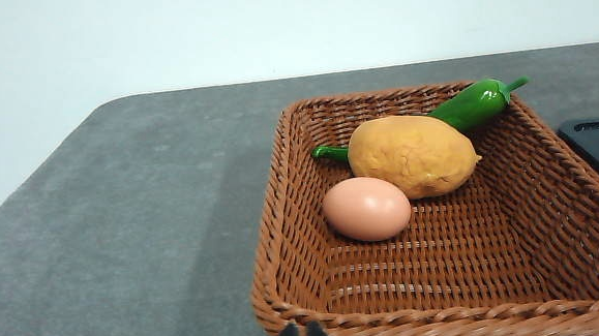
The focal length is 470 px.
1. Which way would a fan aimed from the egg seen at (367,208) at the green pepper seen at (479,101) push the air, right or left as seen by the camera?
Right
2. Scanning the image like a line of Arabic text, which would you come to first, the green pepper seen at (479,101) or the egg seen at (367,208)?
The green pepper
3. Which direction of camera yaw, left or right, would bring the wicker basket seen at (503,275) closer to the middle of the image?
Right
